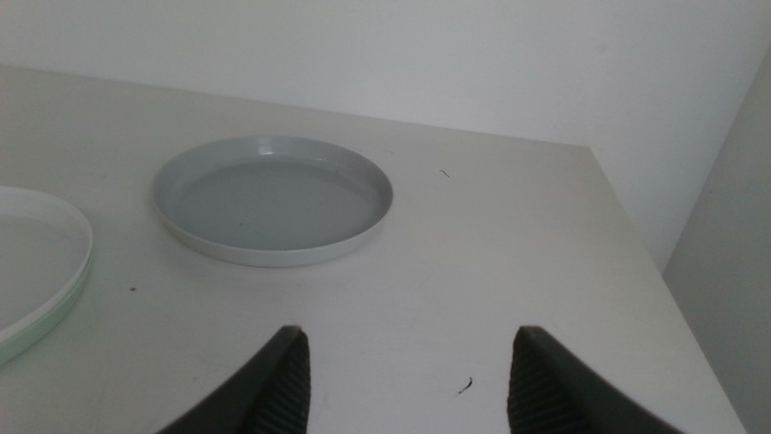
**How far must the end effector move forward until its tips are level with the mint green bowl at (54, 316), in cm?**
16.9 centimeters

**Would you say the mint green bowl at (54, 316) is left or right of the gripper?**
left

